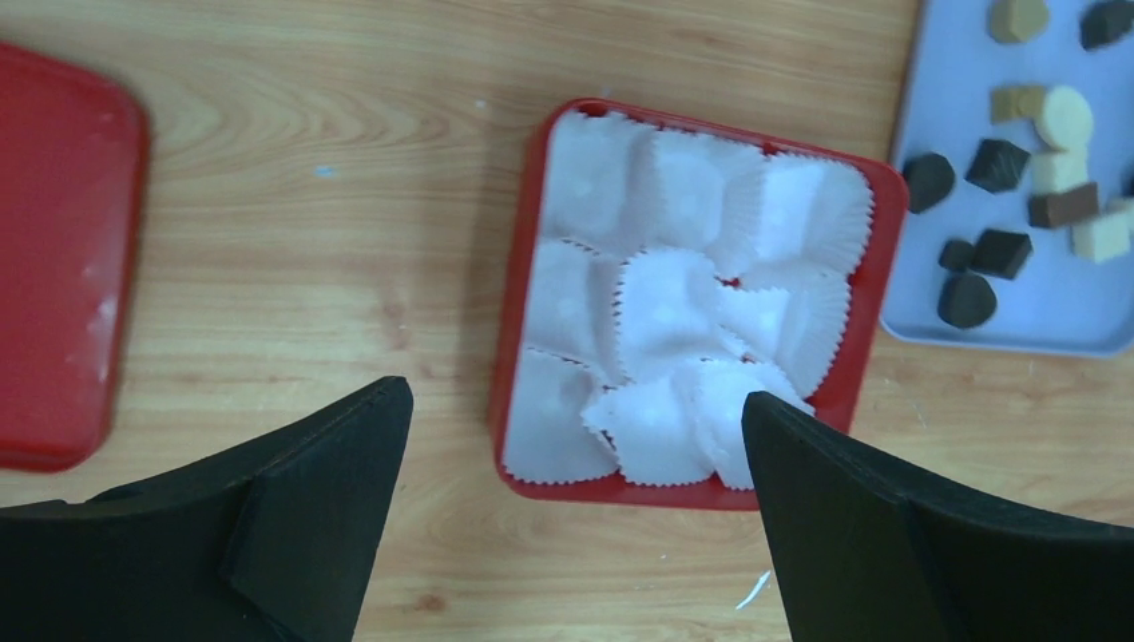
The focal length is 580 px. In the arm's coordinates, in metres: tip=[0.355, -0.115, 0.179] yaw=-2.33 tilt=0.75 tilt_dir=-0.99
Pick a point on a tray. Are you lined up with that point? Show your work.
Tray: at (1065, 310)
Spot straight below the gripper: (524, 330)
Offset right in the picture ≈ 0.370 m
Offset up in the picture ≈ 0.001 m
Picture right, in the arm's axes = (cos(yaw), sin(yaw)) = (cos(-2.33), sin(-2.33)) = (-0.688, -0.725)
Picture up, in the arm's axes = (-sin(yaw), cos(yaw)) = (0.725, -0.688)
Move = offset right × picture right + offset up × picture up = 0.370 × (-0.688, -0.725) + 0.001 × (0.725, -0.688) = (-0.254, -0.269) m
Goal = tip + move = (0.355, -0.115) + (-0.254, -0.269) = (0.101, -0.384) m
Length of the move = √((-0.254)² + (-0.269)²) = 0.370 m
Lined up (within 0.02 m)? 0.370 ≥ 0.02, so no
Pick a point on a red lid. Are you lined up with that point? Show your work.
Red lid: at (72, 121)
Spot straight below the gripper: (524, 330)
Offset right in the picture ≈ -0.194 m
Offset up in the picture ≈ 0.088 m
Picture right, in the arm's axes = (cos(yaw), sin(yaw)) = (cos(-2.33), sin(-2.33)) = (-0.688, -0.725)
Picture up, in the arm's axes = (-sin(yaw), cos(yaw)) = (0.725, -0.688)
Move = offset right × picture right + offset up × picture up = -0.194 × (-0.688, -0.725) + 0.088 × (0.725, -0.688) = (0.197, 0.080) m
Goal = tip + move = (0.355, -0.115) + (0.197, 0.080) = (0.552, -0.035) m
Length of the move = √(0.197² + 0.080²) = 0.213 m
Lined up (within 0.02 m)? 0.213 ≥ 0.02, so no
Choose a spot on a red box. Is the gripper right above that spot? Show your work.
Red box: at (832, 400)
Spot straight below the gripper: (524, 330)
Offset right in the picture ≈ 0.175 m
Offset up in the picture ≈ -0.045 m
Picture right, in the arm's axes = (cos(yaw), sin(yaw)) = (cos(-2.33), sin(-2.33)) = (-0.688, -0.725)
Picture up, in the arm's axes = (-sin(yaw), cos(yaw)) = (0.725, -0.688)
Move = offset right × picture right + offset up × picture up = 0.175 × (-0.688, -0.725) + (-0.045) × (0.725, -0.688) = (-0.153, -0.096) m
Goal = tip + move = (0.355, -0.115) + (-0.153, -0.096) = (0.202, -0.211) m
Length of the move = √((-0.153)² + (-0.096)²) = 0.181 m
Lined up (within 0.02 m)? 0.181 ≥ 0.02, so no
